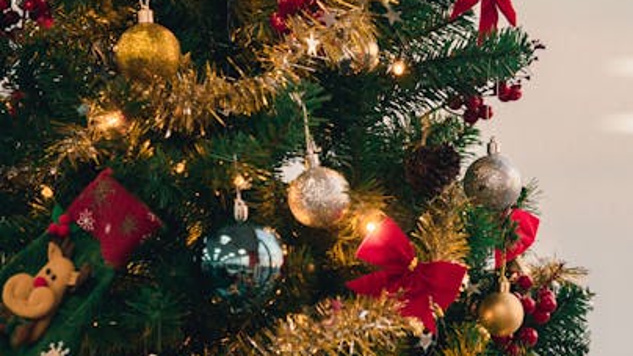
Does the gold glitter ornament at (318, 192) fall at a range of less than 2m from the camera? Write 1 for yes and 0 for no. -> 1
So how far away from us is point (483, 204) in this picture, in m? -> 1.52
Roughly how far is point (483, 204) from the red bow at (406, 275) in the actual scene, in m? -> 0.16
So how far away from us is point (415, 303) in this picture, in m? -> 1.39
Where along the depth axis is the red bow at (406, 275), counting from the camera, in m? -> 1.38
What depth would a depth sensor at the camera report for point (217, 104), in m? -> 1.36
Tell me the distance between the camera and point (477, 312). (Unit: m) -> 1.54
